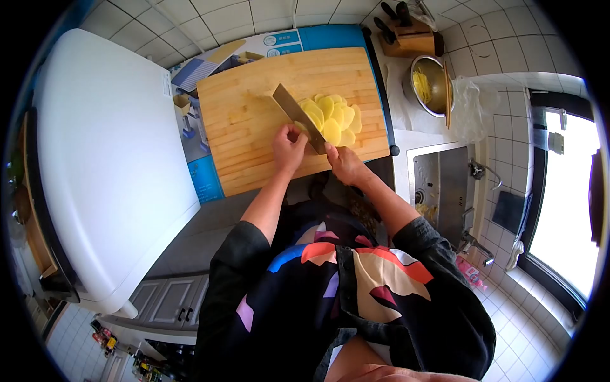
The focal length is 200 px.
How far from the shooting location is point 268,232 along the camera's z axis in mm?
362

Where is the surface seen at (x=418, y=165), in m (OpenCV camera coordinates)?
(0.529, -0.152, 0.796)

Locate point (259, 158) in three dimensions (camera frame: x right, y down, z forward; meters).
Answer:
(-0.110, -0.094, 0.455)

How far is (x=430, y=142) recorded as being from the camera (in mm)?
565

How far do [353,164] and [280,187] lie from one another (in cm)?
15.1

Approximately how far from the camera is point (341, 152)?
389 mm

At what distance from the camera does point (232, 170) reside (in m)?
0.455

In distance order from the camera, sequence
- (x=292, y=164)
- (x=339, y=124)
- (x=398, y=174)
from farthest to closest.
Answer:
(x=398, y=174) > (x=339, y=124) > (x=292, y=164)

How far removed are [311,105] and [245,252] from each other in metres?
0.350

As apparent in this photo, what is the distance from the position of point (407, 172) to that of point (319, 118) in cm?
36.0

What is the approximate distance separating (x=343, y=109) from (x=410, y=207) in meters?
0.272

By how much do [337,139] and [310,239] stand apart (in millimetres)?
243

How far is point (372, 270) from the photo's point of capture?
25.1 cm

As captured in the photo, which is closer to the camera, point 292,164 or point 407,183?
point 292,164

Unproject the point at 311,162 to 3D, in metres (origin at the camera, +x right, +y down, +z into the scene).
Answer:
(0.015, -0.084, 0.469)

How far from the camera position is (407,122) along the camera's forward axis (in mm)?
534

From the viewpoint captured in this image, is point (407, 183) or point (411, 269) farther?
point (407, 183)

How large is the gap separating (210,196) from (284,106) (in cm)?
30.3

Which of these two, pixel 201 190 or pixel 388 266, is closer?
pixel 388 266

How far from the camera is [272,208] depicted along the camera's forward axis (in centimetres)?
37.0

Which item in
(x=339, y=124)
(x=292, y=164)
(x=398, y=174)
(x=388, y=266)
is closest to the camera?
(x=388, y=266)

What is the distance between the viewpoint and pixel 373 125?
466mm

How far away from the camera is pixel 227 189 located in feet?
1.535
